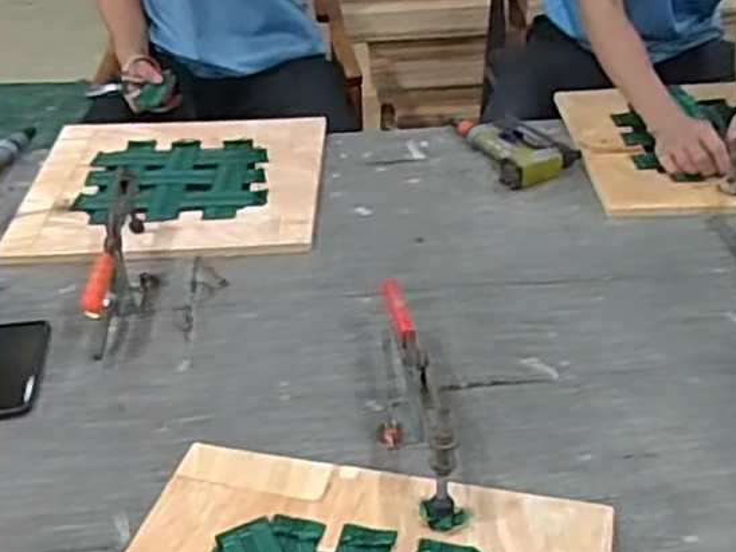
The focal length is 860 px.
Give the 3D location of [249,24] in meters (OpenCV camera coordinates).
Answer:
(-0.224, -0.478, 1.642)

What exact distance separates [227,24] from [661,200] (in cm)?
88.7

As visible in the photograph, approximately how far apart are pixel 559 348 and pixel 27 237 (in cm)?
72.2

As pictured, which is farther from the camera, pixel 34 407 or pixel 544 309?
pixel 544 309

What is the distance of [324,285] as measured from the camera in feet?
3.527

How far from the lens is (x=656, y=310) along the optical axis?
102.7 cm

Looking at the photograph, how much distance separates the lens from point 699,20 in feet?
5.410

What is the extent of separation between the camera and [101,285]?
98.5 centimetres

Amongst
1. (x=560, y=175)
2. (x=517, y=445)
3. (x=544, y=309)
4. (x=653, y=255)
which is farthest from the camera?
(x=560, y=175)

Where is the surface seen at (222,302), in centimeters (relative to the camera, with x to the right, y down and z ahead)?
(-17.8, 3.3, 106.5)

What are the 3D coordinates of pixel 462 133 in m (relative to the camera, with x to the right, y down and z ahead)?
(0.158, -0.236, 1.412)

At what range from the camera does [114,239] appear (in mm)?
1060

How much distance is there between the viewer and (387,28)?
2040 millimetres

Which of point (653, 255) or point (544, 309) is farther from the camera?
point (653, 255)

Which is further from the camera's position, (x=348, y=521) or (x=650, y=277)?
(x=650, y=277)

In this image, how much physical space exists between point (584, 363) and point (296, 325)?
0.336 m

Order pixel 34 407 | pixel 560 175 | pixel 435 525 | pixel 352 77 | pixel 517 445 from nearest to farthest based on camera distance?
pixel 435 525
pixel 517 445
pixel 34 407
pixel 560 175
pixel 352 77

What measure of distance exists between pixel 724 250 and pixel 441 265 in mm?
391

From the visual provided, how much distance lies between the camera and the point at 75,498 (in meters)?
0.824

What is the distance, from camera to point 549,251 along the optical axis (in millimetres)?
1151

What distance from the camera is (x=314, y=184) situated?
1289 mm

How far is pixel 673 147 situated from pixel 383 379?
0.635m

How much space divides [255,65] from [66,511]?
1089 millimetres
